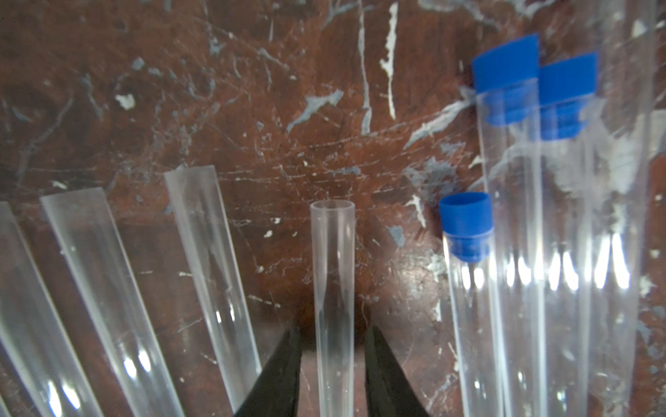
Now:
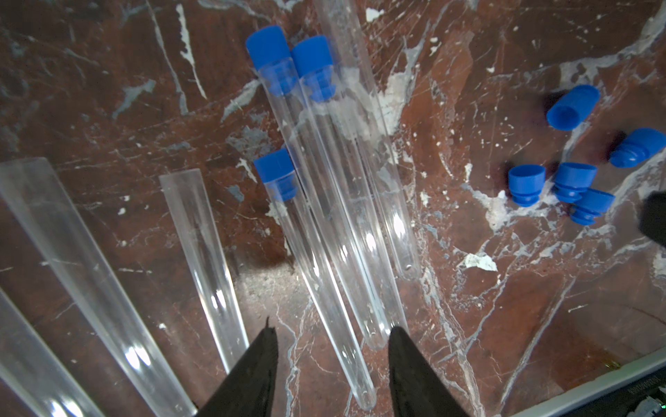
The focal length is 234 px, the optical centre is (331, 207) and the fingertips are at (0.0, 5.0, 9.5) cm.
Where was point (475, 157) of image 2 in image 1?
out of view
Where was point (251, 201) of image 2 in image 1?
[412, 247]
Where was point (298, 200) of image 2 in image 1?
[484, 267]
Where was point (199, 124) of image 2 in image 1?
[378, 148]
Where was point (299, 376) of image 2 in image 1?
out of view
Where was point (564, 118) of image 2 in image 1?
out of view
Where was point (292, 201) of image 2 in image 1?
[476, 265]
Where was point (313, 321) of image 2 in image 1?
[443, 408]
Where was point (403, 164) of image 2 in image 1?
[629, 235]
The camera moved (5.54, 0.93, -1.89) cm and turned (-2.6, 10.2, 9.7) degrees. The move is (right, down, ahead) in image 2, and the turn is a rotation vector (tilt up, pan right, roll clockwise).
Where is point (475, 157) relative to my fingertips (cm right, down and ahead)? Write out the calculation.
Match in image 1: out of view, so can't triangulate
Depth ≈ 13.1 cm
Right of the camera ≈ 8.0 cm
Down from the camera ≈ -2.6 cm
Offset = (right, down, depth) - fingertips = (8.0, -2.6, 13.1) - (0.0, 5.0, 9.5) = (8.0, -7.6, 3.6) cm
Would closing now pinch that exact spot? no
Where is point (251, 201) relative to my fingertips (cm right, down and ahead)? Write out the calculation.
Match in image 1: (412, 247)
Lens distortion: small
Corrected for the turn = (412, 247) rotated by (2.6, -10.2, -9.7) degrees = (372, 225)
Shift in x = 372 - 251 = 121 px
Pixels from centre = 372 - 331 = 41 px
Depth = (focal length · move right - pixels from centre · move ahead) / shift = (234 · 5.54 - 41 · (-1.89)) / 121 = (1296.36 - (-77.49)) / 121 = 1373.85 / 121 = 11.4 cm
Right of the camera = (x - centre x) · depth / focal length = (251 - 331) · 11.4 / 234 = -3.9 cm
Down from the camera = (y - centre y) · depth / focal length = (201 - 207) · 11.4 / 234 = -0.3 cm
Offset = (right, down, depth) - fingertips = (-3.9, -0.3, 11.4) - (0.0, 5.0, 9.5) = (-3.9, -5.3, 1.9) cm
Would closing now pinch that exact spot? no
